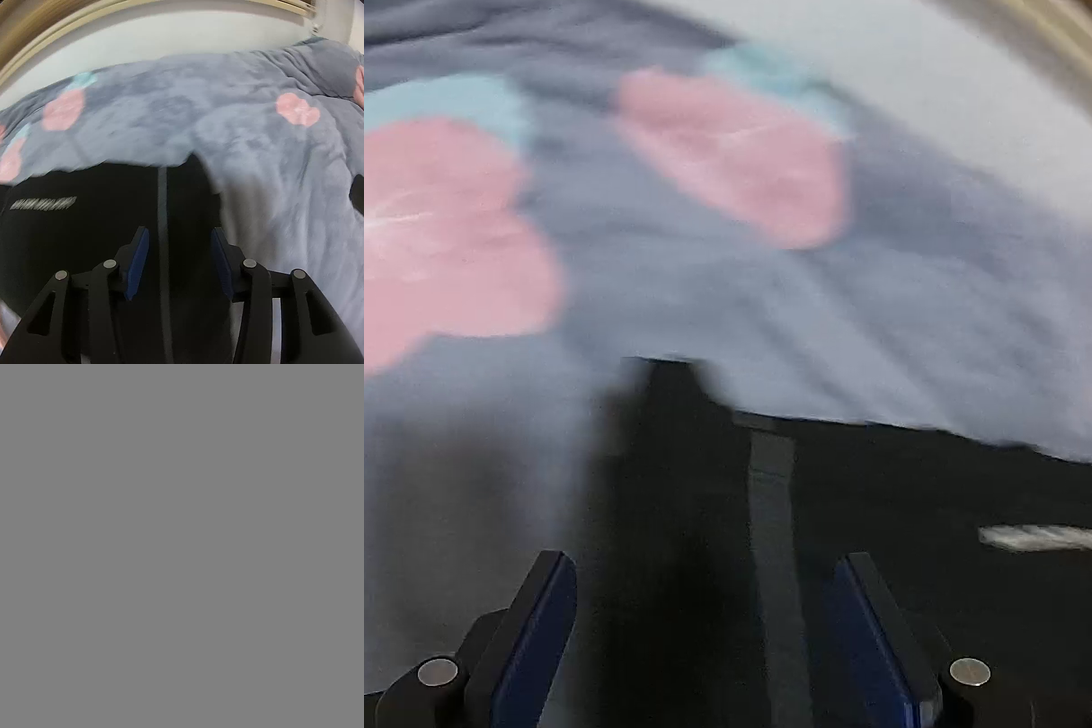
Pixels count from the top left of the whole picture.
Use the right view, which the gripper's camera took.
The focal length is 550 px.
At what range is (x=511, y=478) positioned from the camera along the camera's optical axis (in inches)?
9.23

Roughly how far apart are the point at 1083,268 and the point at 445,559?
2.367 ft

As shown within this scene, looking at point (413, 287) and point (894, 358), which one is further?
point (894, 358)

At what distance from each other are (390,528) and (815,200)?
0.39m

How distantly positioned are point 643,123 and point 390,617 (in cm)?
37.8

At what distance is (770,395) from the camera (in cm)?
32.3

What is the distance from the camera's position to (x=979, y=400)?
0.41m

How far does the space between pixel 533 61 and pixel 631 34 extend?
0.11 metres

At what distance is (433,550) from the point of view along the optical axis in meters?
0.20

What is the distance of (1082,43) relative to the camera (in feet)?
1.45

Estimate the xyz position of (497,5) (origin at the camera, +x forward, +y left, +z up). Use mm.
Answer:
(389, 199, 325)

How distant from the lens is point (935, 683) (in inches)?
2.69

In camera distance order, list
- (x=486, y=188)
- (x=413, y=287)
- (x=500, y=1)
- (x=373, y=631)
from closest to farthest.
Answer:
(x=373, y=631) < (x=413, y=287) < (x=486, y=188) < (x=500, y=1)

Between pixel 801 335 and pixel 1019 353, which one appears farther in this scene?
pixel 1019 353

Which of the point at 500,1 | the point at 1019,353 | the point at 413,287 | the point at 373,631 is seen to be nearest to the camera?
the point at 373,631

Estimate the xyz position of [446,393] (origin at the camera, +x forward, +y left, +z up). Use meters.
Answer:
(0.240, 0.134, -0.012)

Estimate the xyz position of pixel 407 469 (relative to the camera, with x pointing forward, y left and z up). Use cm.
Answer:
(21.3, 14.2, -4.4)

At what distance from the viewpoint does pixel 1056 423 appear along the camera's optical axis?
1.475 ft

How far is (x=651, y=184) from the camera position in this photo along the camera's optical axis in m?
0.38

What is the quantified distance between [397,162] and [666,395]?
0.773 ft

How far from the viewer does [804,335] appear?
364 millimetres

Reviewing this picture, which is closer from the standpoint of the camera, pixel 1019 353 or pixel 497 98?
pixel 497 98

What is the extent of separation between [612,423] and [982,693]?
0.752 ft
